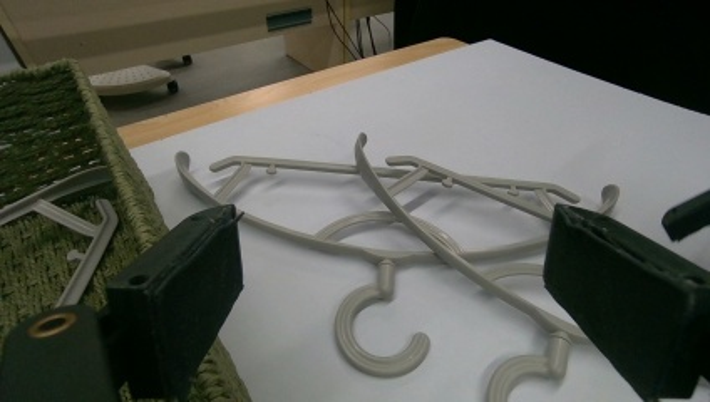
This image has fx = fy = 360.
How far away does the point at (54, 302) sit from the point where this was shot, in m?
about 0.246 m
Is the point at (628, 364) more than 0.03 m from where the picture was taken?
yes
Which has the larger depth value, the point at (114, 52) or the point at (648, 144)?
the point at (114, 52)
